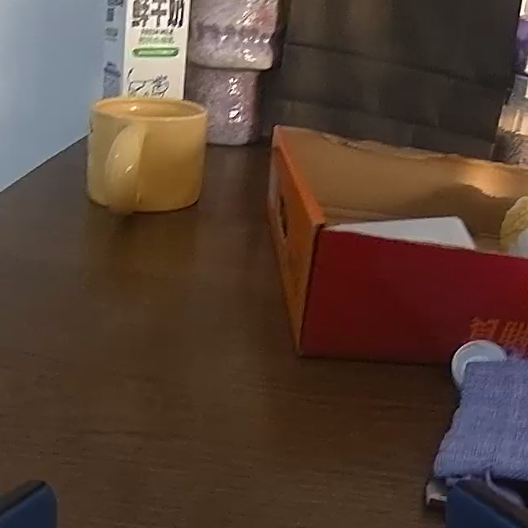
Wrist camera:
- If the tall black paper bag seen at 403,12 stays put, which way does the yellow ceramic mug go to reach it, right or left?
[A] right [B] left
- A
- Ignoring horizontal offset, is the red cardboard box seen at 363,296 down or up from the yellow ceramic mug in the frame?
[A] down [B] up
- A
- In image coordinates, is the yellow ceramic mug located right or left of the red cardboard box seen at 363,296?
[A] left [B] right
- A
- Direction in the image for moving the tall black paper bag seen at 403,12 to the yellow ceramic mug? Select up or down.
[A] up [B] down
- B
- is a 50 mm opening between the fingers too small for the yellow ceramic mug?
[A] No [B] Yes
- B
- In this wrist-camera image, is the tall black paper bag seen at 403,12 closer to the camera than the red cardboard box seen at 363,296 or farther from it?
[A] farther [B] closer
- A
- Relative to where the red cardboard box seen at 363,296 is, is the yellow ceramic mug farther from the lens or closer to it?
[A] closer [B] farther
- B
